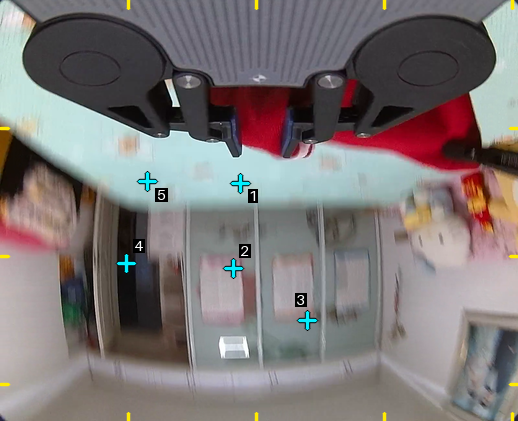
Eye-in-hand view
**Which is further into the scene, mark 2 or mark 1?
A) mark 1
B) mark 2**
B)

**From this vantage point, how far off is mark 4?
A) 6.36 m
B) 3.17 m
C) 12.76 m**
B)

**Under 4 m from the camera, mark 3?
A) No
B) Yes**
B)

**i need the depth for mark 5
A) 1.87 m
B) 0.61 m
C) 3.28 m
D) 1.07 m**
D)

